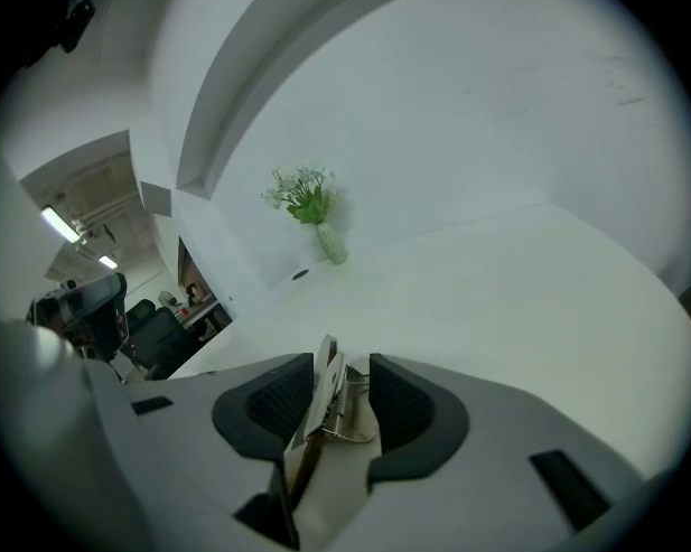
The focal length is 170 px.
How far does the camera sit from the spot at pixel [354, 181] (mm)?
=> approx. 424 mm
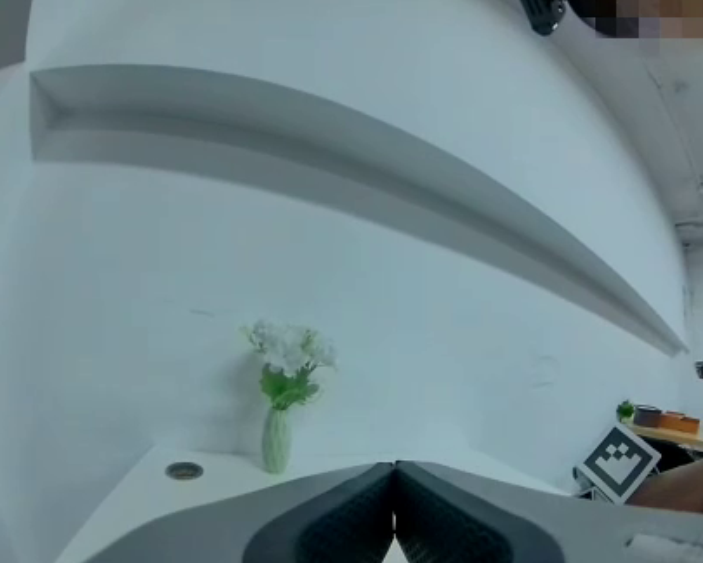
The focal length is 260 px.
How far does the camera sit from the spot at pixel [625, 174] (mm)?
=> approx. 1155 mm
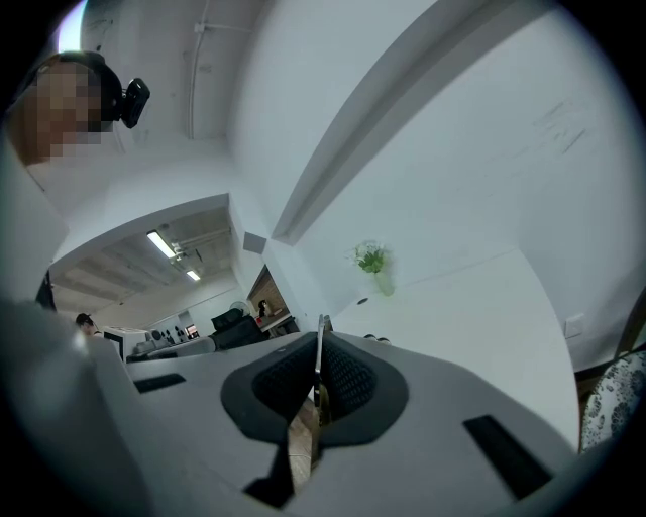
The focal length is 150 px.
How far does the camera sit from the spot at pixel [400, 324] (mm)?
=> approx. 436 mm
